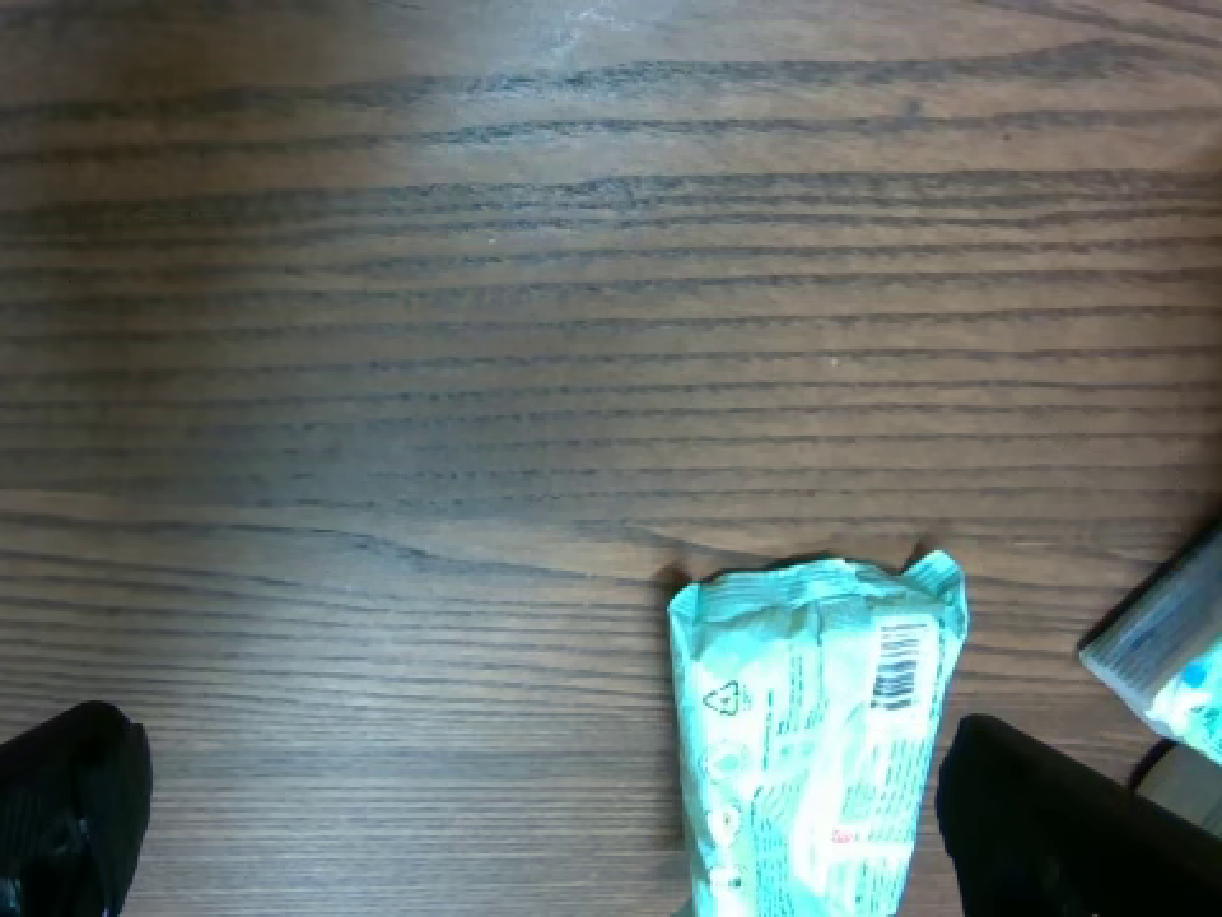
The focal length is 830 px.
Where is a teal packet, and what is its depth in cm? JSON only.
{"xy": [815, 645], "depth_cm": 20.0}
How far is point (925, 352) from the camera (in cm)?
19.3
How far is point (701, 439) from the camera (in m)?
0.19
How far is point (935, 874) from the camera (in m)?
0.28
